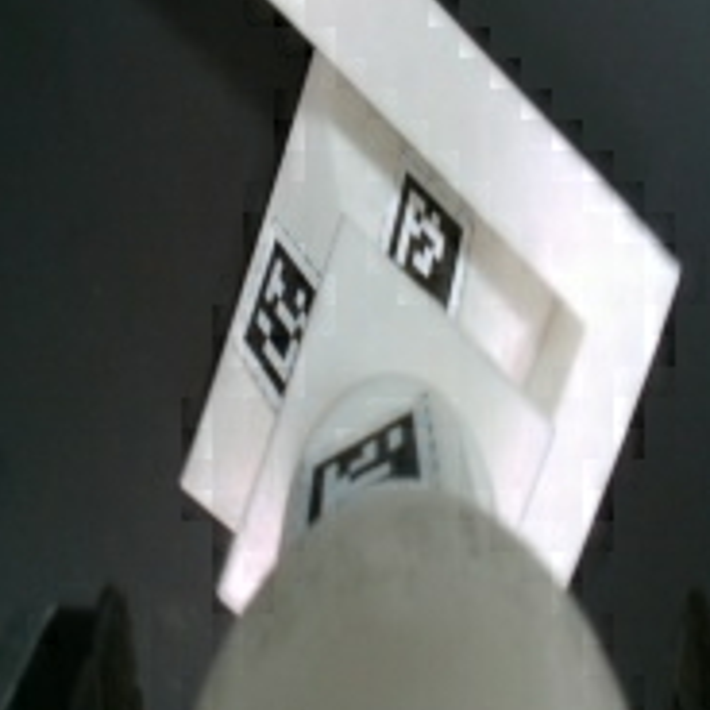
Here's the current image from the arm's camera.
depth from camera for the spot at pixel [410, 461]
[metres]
0.103 m.
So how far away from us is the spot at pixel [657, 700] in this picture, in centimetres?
21.9 cm.
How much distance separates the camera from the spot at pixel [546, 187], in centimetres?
16.1 cm.
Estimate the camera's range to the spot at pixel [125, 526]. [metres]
0.200 m.
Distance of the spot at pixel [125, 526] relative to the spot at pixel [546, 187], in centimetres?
14.3 cm.
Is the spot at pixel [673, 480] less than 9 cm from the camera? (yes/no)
No.
